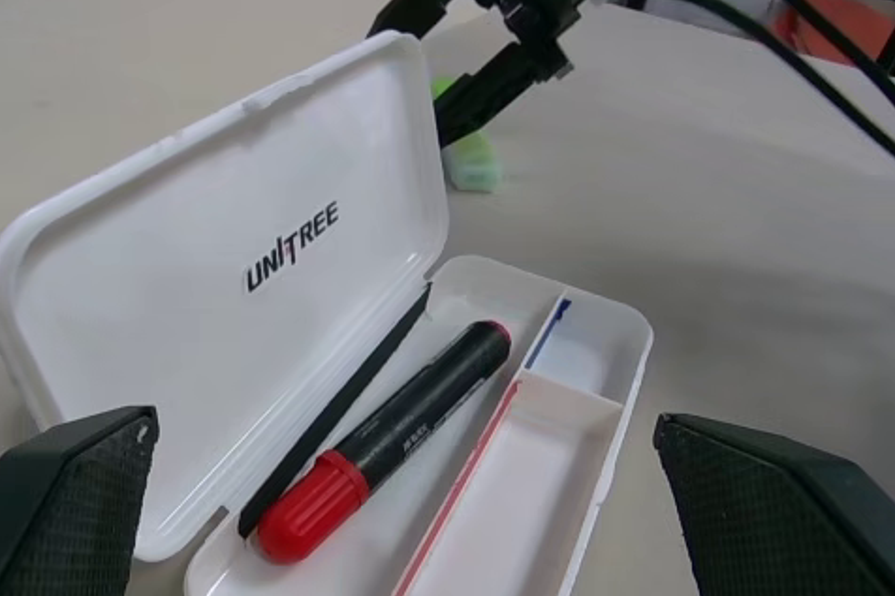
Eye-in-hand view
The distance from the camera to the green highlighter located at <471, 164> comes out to 33cm.
